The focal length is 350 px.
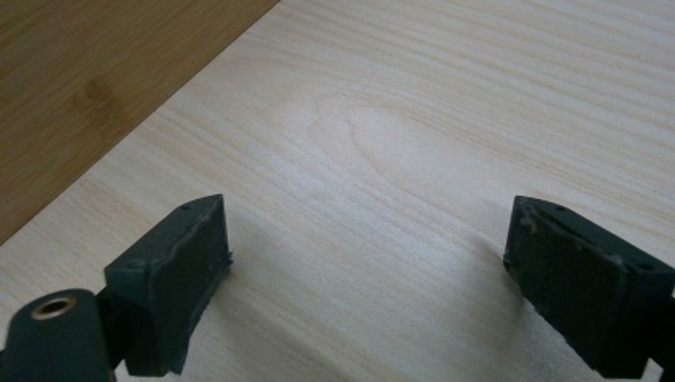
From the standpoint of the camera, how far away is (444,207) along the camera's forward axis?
11.0cm

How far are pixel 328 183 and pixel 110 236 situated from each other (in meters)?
0.069

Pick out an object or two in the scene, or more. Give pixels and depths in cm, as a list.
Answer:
- box wall [86, 88]: 10.4 cm

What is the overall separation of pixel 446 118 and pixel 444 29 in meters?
0.052

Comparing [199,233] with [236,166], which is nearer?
[199,233]

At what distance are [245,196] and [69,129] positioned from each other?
5.7 centimetres

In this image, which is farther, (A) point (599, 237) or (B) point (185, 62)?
(B) point (185, 62)

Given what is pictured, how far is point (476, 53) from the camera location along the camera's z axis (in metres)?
0.145

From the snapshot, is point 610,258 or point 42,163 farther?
point 42,163

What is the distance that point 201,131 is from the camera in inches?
4.95

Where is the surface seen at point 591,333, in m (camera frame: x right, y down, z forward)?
(0.047, 0.026, 0.063)

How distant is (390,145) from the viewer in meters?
0.122

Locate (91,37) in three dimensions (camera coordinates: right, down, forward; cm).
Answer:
(-7.1, -4.4, 9.9)

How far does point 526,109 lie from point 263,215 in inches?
4.11

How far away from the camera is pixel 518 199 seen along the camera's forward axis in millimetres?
85

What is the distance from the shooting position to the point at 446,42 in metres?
0.149

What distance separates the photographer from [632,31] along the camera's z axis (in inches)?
5.98

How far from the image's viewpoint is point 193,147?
0.400 ft
